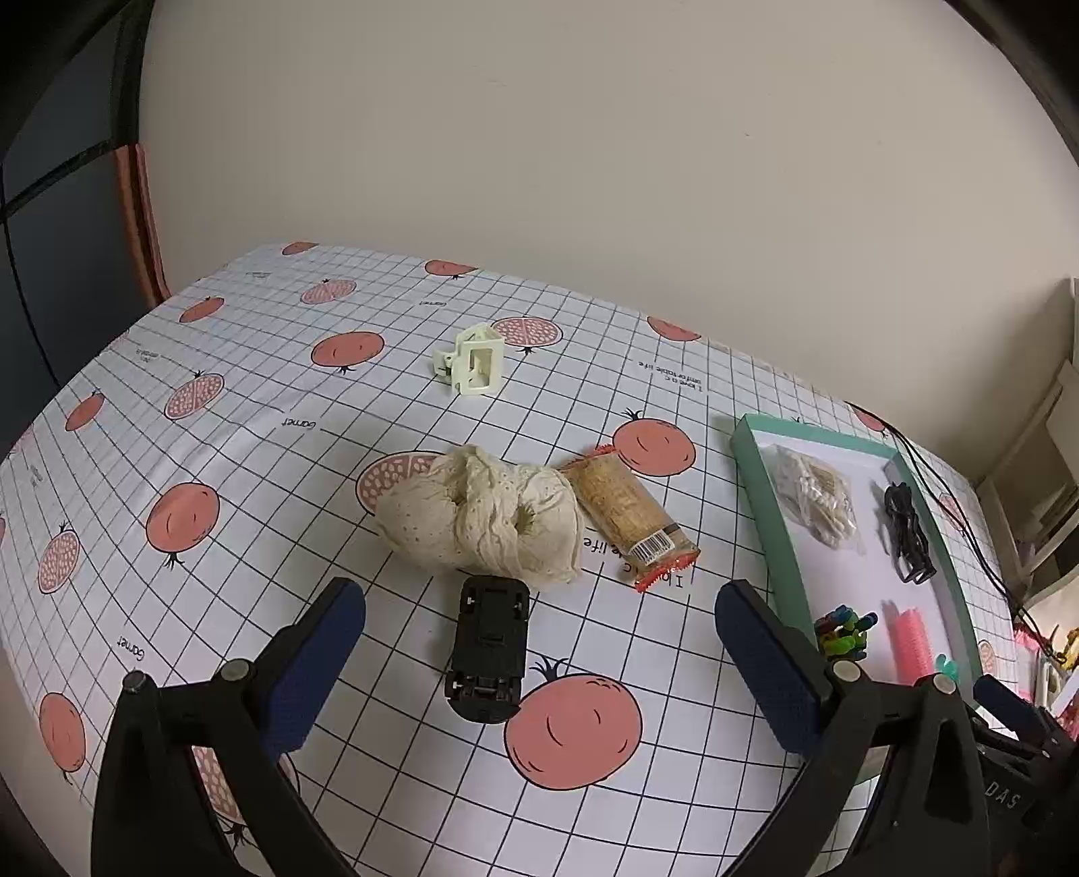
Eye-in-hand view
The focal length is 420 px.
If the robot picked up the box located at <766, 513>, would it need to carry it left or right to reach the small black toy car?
left
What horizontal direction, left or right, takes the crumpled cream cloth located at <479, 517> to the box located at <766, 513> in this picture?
right
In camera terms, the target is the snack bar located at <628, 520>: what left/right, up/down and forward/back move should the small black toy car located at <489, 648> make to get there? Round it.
7 centimetres to the right, 5 centimetres up, 6 centimetres forward
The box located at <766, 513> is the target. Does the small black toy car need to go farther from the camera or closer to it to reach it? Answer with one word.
farther
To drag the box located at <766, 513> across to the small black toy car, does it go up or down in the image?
down
